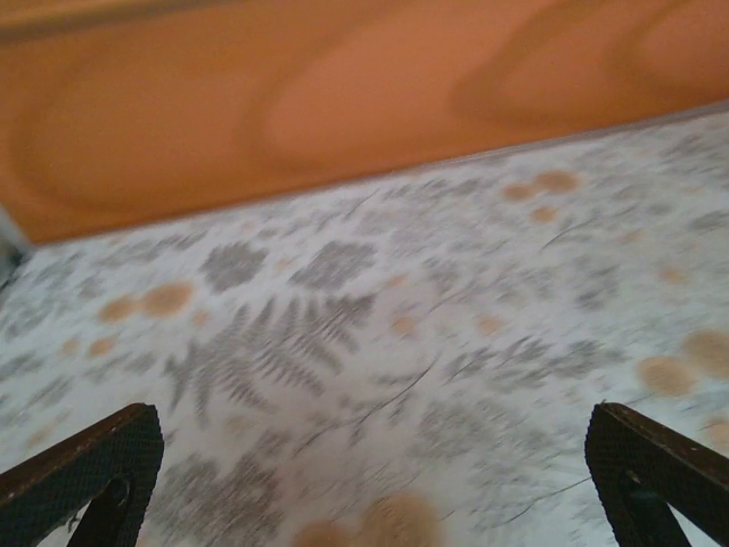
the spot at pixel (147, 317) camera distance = 34.7 centimeters.
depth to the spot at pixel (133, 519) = 8.3 centimeters.
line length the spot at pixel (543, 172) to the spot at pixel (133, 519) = 42.9 centimeters.
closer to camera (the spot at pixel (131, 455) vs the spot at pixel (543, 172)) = The spot at pixel (131, 455).
